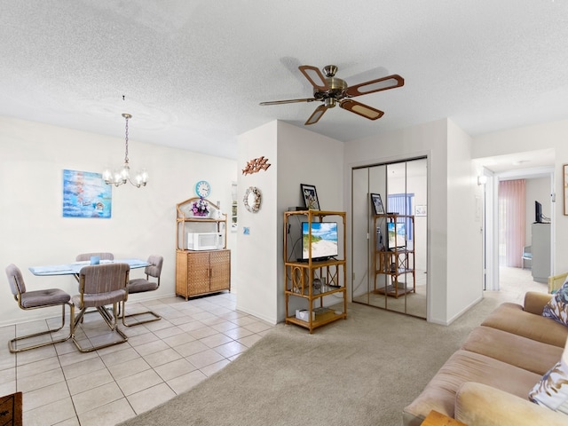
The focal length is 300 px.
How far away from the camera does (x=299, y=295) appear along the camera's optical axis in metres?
3.67

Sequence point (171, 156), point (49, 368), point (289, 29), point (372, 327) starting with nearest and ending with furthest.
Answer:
point (289, 29)
point (49, 368)
point (372, 327)
point (171, 156)

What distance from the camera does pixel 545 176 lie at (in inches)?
290

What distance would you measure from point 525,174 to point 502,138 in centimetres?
228

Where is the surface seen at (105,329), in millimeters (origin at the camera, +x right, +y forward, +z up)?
(-2166, 3580, -1413)

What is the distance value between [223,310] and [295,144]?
2643 millimetres

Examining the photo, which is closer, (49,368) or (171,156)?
(49,368)

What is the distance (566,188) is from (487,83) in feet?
6.74

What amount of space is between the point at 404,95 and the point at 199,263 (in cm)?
397

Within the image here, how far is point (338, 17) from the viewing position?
1.90m

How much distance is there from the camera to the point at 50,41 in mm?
2172

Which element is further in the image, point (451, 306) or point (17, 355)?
point (451, 306)

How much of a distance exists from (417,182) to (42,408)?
14.8 ft

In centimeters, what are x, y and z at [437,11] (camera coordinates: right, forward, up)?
(96, 185, 126)

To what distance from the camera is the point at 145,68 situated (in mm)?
2539

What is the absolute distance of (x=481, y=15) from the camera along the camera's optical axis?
6.19 ft

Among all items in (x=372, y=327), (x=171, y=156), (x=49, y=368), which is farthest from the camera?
(x=171, y=156)

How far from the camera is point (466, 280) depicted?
4305 millimetres

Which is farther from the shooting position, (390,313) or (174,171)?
(174,171)

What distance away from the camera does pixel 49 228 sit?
4062 mm

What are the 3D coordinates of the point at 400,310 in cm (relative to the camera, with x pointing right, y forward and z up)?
(169, 428, -141)

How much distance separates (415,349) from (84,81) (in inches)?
163

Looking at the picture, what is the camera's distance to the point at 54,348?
10.0ft
